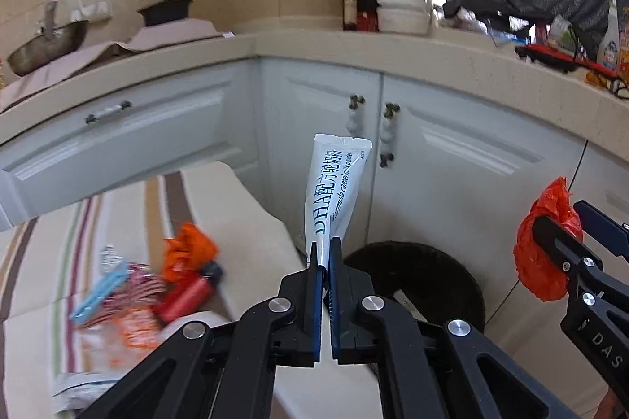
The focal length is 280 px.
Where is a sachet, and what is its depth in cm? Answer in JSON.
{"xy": [336, 189], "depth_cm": 14.4}
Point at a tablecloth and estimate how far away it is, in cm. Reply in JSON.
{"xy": [240, 212], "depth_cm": 29.8}
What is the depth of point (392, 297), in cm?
50.5
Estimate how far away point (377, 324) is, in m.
0.071
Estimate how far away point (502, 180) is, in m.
0.341
